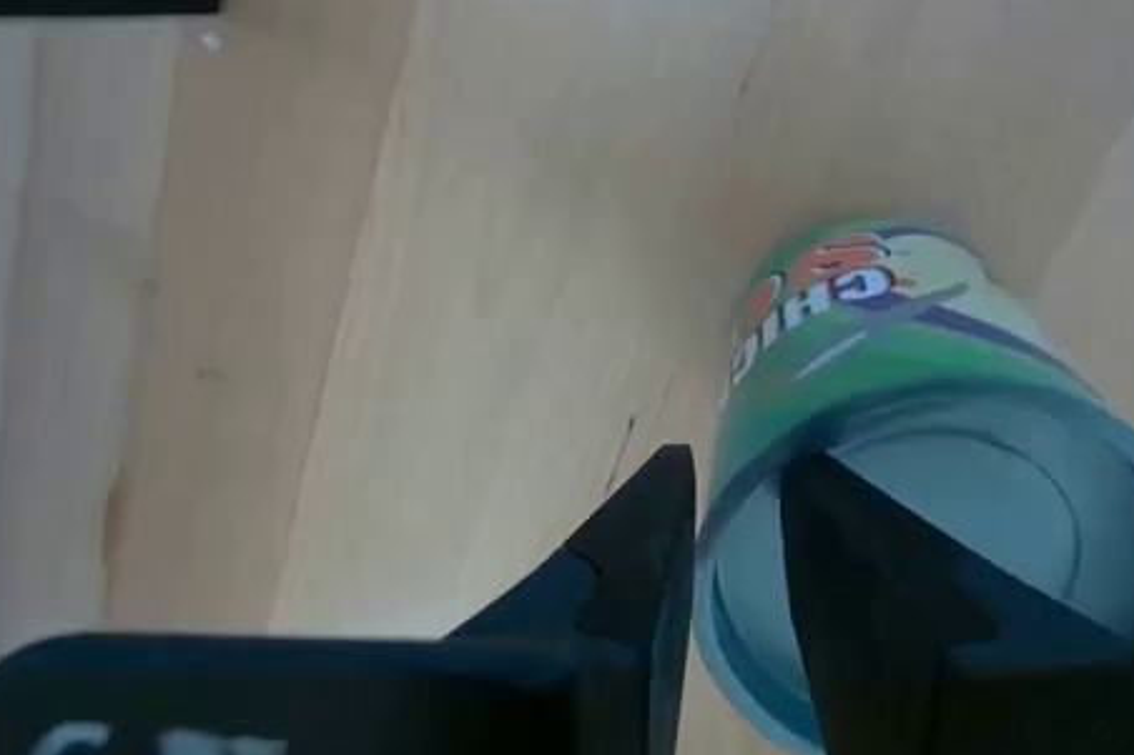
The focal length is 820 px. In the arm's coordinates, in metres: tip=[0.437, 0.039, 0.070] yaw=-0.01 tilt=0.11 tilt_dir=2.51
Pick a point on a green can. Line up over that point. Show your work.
Green can: at (929, 480)
Spot straight below the gripper: (732, 478)
Gap right in the picture ~ 0.028 m
Gap up in the picture ~ -0.002 m
Picture right, in the arm's axes = (cos(yaw), sin(yaw)) = (cos(-0.01), sin(-0.01)) = (1.000, -0.010)
Picture up, in the arm's axes = (-sin(yaw), cos(yaw)) = (0.010, 1.000)
Move = gap right * picture right + gap up * picture up = 0.028 * (1.000, -0.010) + (-0.002) * (0.010, 1.000) = (0.028, -0.002) m
Goal = tip + move = (0.437, 0.039) + (0.028, -0.002) = (0.465, 0.037) m
Length of the move = sqrt(0.028**2 + (-0.002)**2) = 0.028 m
Lined up already (within 0.02 m)? 0.028 >= 0.02, so no
